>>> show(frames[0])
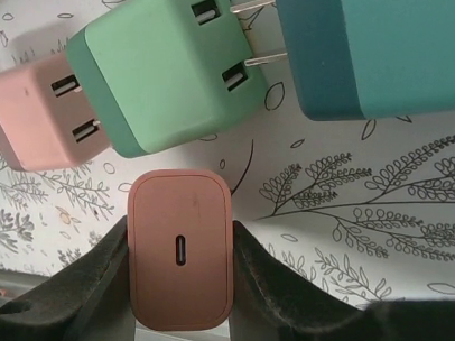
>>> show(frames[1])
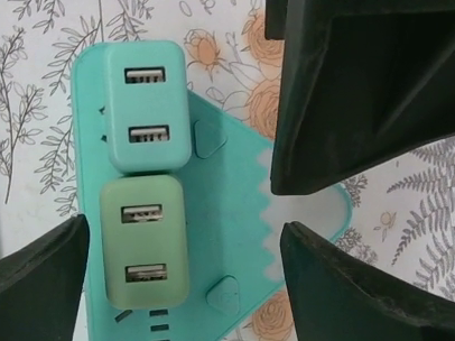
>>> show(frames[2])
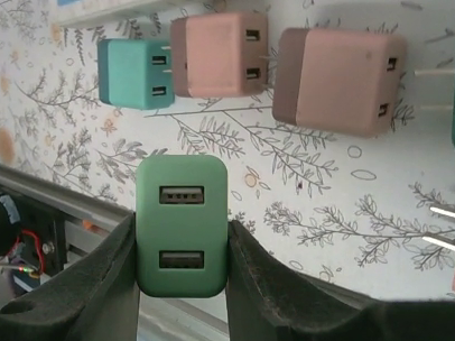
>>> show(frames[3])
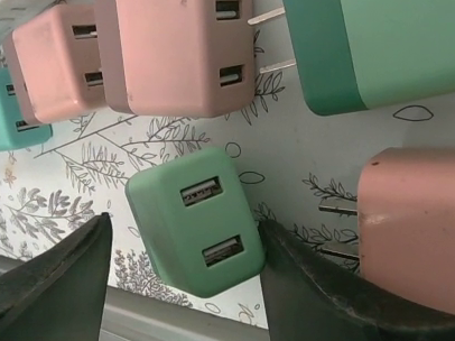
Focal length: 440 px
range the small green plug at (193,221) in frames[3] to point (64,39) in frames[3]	86 mm
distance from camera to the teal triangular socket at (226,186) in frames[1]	184 mm
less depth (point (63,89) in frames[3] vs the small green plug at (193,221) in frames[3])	the small green plug at (193,221) in frames[3]
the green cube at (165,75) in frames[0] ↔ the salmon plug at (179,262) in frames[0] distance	49 mm
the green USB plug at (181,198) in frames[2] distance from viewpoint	122 mm
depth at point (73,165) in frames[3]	221 mm
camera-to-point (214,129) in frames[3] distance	155 mm
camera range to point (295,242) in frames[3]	120 mm
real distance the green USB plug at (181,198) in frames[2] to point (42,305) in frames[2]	54 mm
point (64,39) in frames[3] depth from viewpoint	157 mm
